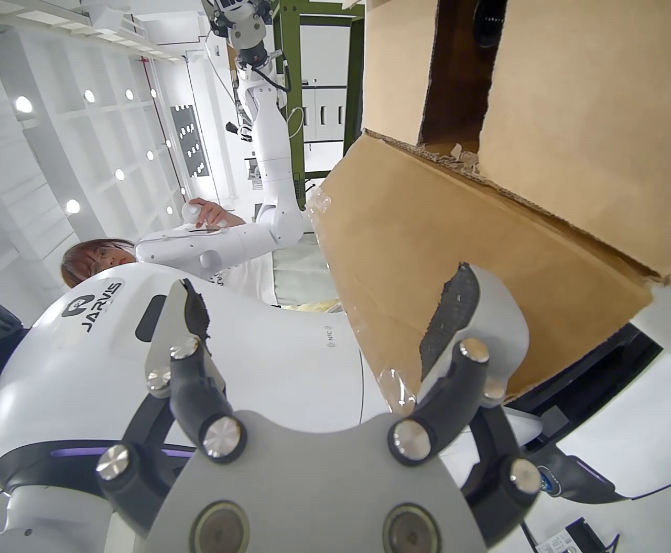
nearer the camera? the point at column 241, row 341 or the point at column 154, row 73 It's the point at column 241, row 341.
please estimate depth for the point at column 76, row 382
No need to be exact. About 210 millimeters from the camera.
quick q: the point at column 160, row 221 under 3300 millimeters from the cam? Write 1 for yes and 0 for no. 0
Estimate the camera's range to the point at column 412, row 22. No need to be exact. Roughly 182 millimeters from the viewpoint.
